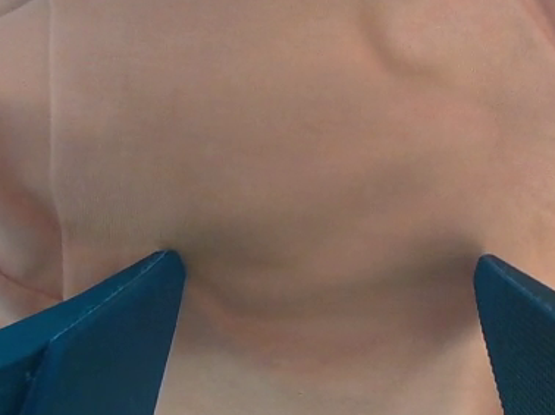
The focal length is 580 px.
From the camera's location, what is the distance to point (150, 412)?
5.16 inches

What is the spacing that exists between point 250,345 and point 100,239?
0.05 m

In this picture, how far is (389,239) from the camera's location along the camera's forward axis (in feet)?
0.47

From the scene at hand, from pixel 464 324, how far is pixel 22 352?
11.0 cm

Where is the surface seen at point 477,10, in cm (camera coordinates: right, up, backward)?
(4.6, 4.5, -12.8)

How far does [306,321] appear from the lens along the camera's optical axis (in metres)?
0.16

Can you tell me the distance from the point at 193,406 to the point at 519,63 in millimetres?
123

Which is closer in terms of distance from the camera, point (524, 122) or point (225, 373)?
point (524, 122)

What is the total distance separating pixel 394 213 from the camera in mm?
142

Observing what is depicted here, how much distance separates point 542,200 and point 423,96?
0.04m

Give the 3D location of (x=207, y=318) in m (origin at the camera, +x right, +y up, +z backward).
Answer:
(-0.018, -0.030, -0.157)

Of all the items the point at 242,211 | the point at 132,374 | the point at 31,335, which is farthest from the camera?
the point at 242,211

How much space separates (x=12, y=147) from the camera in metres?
0.14

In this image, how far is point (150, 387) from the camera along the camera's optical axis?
0.13 metres

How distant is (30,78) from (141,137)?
0.03 metres

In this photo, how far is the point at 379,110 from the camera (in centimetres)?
13.5

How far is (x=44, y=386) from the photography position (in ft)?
0.28

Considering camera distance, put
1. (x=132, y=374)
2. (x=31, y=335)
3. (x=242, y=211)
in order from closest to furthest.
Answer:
(x=31, y=335) < (x=132, y=374) < (x=242, y=211)

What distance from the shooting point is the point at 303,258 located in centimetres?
14.7

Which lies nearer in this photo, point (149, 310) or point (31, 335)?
point (31, 335)

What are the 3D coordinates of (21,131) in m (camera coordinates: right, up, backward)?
(-0.060, 0.018, -0.141)

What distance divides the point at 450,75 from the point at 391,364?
3.06 inches

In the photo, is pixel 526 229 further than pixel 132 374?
Yes
